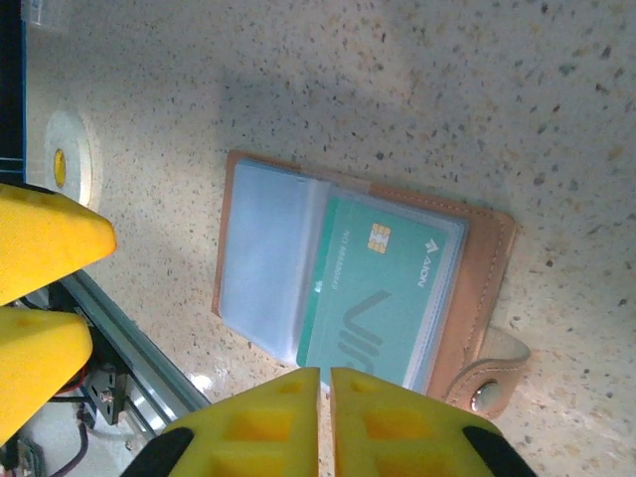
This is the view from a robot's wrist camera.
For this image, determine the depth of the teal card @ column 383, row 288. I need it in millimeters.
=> 157 millimeters.
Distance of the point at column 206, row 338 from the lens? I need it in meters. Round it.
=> 0.27 meters.
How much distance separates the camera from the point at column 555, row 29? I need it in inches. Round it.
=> 5 inches.
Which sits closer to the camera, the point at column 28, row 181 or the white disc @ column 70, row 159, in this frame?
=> The white disc @ column 70, row 159.
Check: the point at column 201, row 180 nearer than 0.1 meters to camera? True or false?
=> False.
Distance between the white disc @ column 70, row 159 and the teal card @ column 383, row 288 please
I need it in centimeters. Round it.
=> 37 centimeters.
